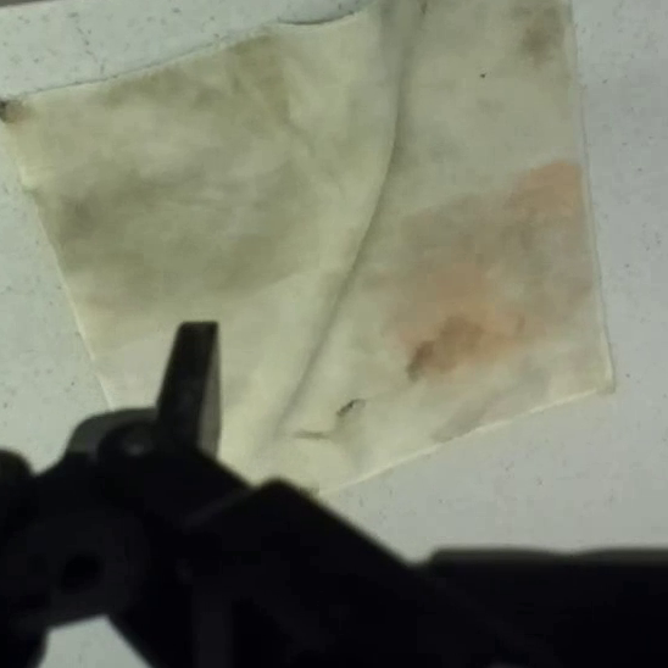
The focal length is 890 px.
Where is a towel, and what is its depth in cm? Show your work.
Pixel: (280, 198)
Edge pixels: (75, 321), (586, 156)
Apparent span = sqrt((586 - 75)^2 + (321 - 156)^2) = 537 px
Real span ≈ 27.7 cm
Depth = focal length * real span / apparent span = 890 * 27.7 / 537 = 45.9 cm
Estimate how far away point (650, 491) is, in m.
0.600
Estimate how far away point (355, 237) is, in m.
0.458
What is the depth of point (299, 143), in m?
0.432
